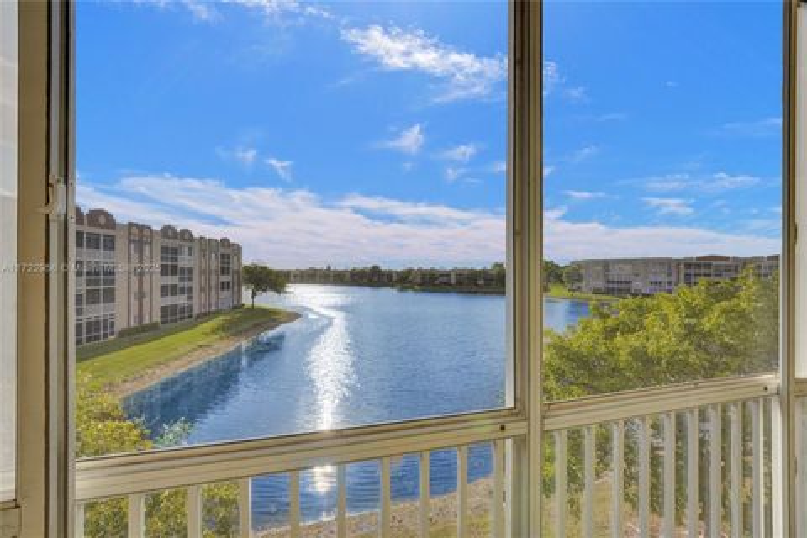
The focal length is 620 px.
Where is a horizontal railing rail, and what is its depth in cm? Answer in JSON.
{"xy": [278, 454], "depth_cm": 188.5}
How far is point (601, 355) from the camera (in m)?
2.386
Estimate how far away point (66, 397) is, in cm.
157.8
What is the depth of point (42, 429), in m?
1.534
